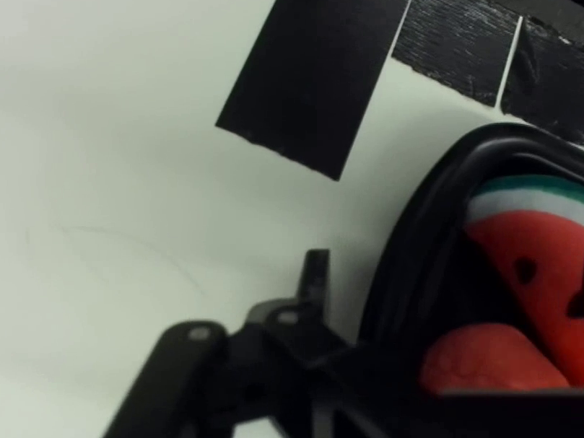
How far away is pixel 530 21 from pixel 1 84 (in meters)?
0.21

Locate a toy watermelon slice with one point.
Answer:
(558, 255)

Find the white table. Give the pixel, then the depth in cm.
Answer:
(107,124), 18.8 cm

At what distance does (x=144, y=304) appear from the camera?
18.1 centimetres

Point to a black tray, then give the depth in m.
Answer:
[420,226], 0.174 m

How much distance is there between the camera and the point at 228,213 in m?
0.19

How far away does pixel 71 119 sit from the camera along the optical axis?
186 millimetres

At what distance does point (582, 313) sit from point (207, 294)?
121 millimetres

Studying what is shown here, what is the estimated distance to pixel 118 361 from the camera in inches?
6.98

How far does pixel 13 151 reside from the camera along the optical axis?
0.18 m

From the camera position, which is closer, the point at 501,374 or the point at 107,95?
the point at 501,374

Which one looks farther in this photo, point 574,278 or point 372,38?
point 372,38

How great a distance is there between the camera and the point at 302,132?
0.20 metres

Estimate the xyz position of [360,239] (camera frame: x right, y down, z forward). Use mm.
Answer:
(26, 8, 197)

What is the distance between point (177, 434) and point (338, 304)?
0.358ft

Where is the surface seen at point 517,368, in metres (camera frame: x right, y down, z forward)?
(0.068, 0.045, 0.154)

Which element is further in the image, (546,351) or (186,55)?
(186,55)

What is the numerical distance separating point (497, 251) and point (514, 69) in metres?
0.09

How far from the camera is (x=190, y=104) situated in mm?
194

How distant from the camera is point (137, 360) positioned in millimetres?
178
